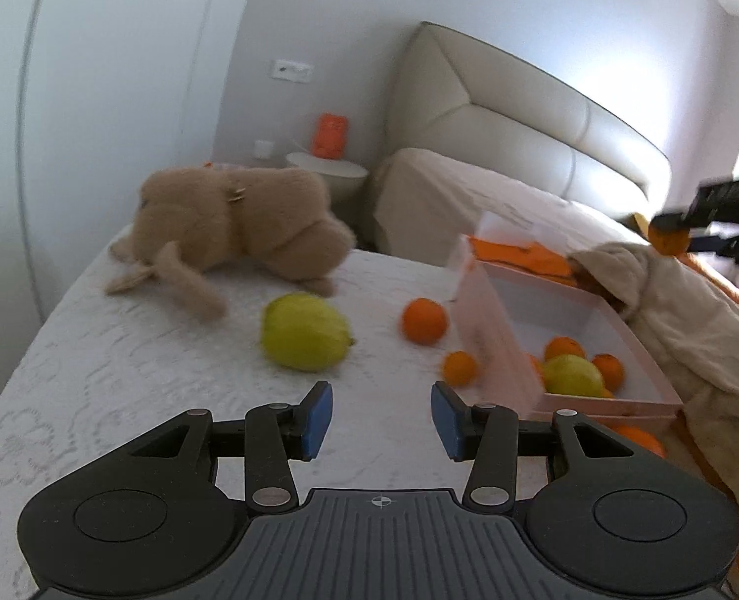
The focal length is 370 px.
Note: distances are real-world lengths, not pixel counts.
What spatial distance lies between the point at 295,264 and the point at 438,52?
1.338 metres

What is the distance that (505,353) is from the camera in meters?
0.279

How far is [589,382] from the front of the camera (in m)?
0.267

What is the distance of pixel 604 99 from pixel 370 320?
1.975 m

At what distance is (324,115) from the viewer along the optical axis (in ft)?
4.695

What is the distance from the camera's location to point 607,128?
1453 mm

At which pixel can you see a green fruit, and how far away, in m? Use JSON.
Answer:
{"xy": [305, 331], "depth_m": 0.252}

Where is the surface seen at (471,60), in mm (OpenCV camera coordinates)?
(410, -981, 1245)

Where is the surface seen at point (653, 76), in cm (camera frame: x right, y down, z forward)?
(163.8, -130.6, 137.1)

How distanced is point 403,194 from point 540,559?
121.9cm

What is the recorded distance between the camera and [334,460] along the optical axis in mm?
216

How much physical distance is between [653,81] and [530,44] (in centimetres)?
90.8

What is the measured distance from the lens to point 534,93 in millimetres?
1338

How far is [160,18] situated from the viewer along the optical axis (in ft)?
1.795

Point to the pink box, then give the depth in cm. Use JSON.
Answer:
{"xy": [620, 328], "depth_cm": 36.3}

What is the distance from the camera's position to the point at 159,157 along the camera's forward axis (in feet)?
2.864

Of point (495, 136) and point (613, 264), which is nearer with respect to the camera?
point (613, 264)

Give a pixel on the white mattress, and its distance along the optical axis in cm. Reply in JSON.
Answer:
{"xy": [106, 369], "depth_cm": 21.2}

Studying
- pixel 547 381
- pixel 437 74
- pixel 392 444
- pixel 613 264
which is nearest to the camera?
pixel 392 444

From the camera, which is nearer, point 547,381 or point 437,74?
point 547,381
